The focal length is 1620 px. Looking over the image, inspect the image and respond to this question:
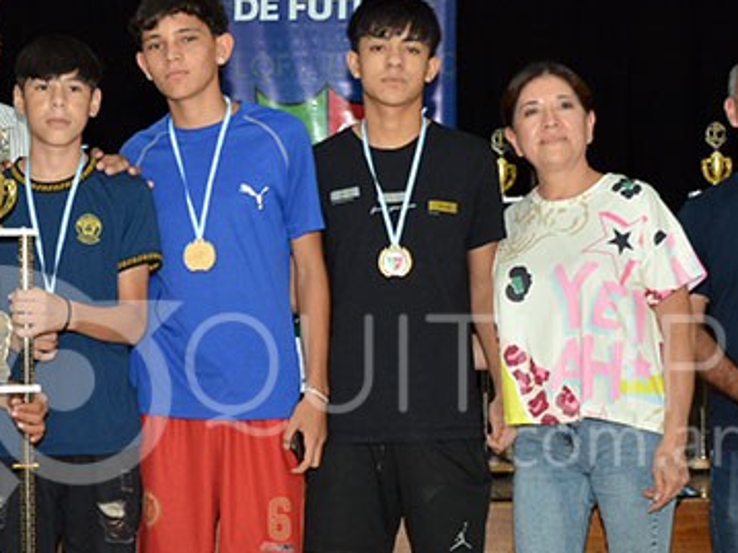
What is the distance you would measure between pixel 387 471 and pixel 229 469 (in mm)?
293

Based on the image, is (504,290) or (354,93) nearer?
(504,290)

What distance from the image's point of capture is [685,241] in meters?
3.01

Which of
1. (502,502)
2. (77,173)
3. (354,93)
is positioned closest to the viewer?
(77,173)

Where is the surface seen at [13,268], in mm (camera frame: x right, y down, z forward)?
(-632, -15, 2853)

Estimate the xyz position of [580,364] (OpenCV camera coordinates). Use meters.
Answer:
(0.39, 0.16, 2.99)

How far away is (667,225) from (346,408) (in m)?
0.68

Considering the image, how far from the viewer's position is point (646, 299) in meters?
3.02

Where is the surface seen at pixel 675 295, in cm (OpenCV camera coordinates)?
(56, 4, 301)

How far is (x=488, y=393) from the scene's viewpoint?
3324 millimetres

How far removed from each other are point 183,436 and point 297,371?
0.24 metres

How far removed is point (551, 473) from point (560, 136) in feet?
2.06

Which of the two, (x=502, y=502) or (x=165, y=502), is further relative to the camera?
(x=502, y=502)

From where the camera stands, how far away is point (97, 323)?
2813mm

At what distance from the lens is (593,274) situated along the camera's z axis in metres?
2.99

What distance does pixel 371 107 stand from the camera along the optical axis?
3071mm

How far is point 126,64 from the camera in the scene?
787 centimetres

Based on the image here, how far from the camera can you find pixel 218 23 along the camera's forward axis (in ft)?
9.96

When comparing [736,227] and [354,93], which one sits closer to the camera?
[736,227]

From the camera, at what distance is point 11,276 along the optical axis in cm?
285

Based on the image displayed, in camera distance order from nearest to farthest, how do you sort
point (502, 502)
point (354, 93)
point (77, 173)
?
point (77, 173) → point (502, 502) → point (354, 93)

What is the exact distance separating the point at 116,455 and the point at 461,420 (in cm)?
64

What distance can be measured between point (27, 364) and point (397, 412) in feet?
2.26
